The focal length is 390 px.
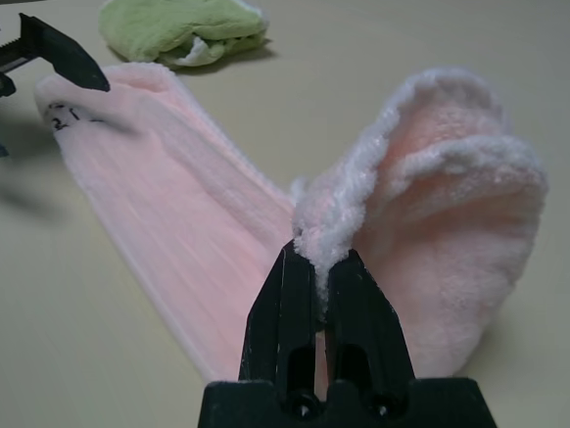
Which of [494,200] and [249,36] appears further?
[249,36]

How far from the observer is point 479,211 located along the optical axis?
0.131 meters

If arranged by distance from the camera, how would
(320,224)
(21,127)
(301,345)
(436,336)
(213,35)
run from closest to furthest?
(301,345) → (320,224) → (436,336) → (21,127) → (213,35)

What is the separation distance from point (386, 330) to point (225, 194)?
0.180 metres

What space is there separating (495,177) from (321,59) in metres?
0.385

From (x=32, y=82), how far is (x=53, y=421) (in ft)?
1.111

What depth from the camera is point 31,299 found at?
7.65 inches

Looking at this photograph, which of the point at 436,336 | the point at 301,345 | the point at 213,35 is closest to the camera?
the point at 301,345

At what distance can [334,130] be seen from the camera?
339 millimetres

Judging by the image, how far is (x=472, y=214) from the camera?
132 millimetres

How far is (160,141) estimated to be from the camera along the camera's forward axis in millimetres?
295

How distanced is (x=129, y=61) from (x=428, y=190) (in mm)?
396

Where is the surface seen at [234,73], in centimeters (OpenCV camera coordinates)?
(-5.4, -15.0, 41.5)

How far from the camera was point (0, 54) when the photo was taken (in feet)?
0.852

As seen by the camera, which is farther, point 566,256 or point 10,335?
point 566,256

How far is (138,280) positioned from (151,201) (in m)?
0.057

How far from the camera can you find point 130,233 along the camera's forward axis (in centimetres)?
22.6

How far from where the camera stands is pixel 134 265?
0.695 ft

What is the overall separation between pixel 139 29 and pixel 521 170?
1.305 ft

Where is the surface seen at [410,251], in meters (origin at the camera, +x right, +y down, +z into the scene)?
(0.044, 0.013, 0.136)

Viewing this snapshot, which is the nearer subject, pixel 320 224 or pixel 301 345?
pixel 301 345

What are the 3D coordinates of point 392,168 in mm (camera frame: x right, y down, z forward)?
(31, -13, 111)

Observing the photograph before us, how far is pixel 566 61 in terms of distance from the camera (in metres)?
0.506
